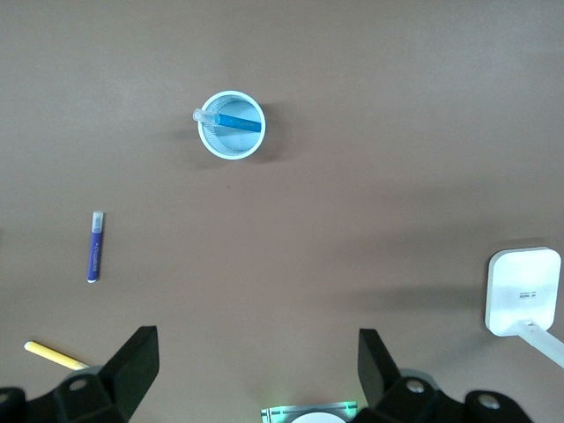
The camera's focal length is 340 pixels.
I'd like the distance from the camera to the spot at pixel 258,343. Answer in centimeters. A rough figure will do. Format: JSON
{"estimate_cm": 65}

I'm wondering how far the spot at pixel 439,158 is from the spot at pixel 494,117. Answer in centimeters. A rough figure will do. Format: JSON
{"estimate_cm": 11}

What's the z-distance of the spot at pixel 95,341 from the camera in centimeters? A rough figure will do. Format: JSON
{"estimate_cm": 65}

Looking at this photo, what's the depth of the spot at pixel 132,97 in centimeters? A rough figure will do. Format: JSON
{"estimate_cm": 54}

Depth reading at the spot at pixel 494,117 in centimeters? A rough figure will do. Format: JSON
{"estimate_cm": 55}

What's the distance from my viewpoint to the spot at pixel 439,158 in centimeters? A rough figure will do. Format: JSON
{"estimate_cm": 56}

